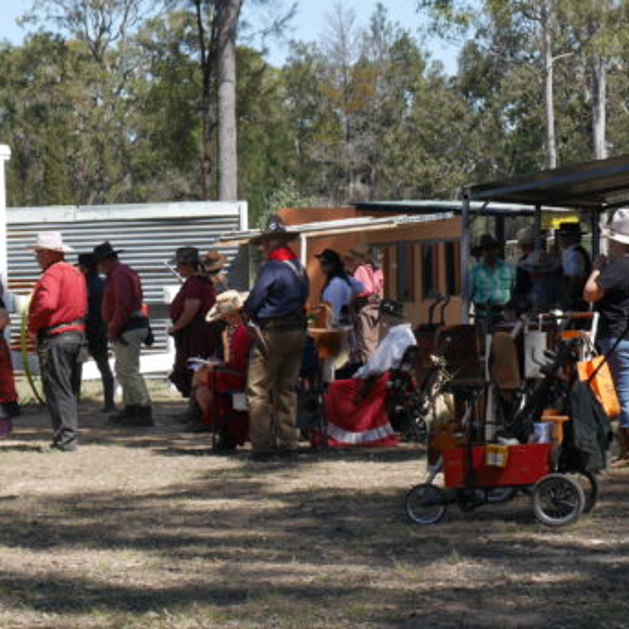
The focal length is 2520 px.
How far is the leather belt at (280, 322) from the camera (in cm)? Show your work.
Endpoints: (258, 322), (307, 322)
Physical span ≈ 38.2 cm
Span in the image = 307 − 258 = 49 px
Depth = focal length × physical span ÷ span in the image = 2520 × 38.2 ÷ 49 = 1964.6 cm
